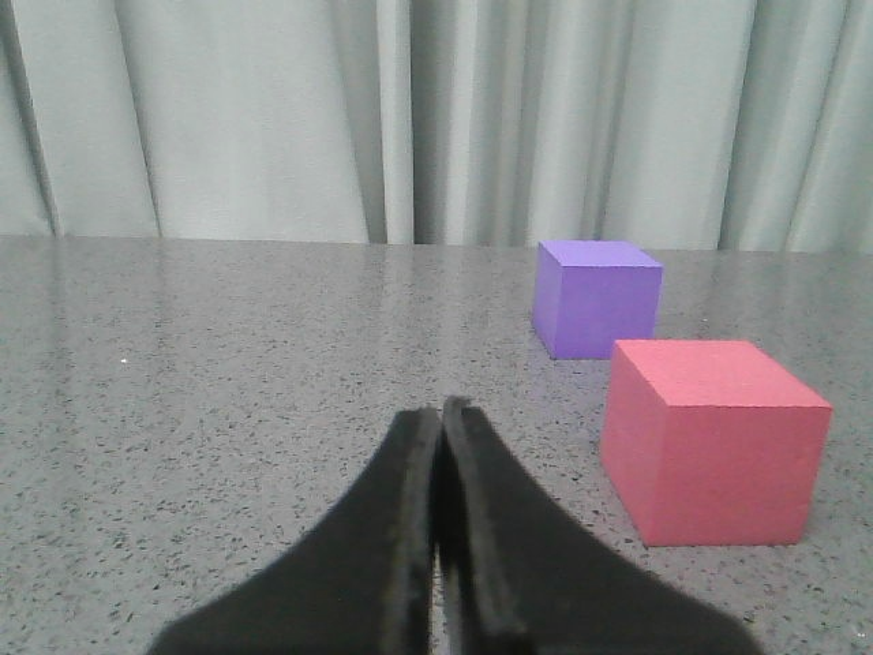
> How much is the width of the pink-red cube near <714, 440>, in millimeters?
I'd put it at 86 mm.
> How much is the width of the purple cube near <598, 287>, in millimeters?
I'd put it at 79 mm.
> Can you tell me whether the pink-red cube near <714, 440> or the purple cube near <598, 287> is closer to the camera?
The pink-red cube, by the look of it.
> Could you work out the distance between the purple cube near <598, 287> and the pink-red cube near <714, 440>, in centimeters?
Somewhere around 16.7 cm.
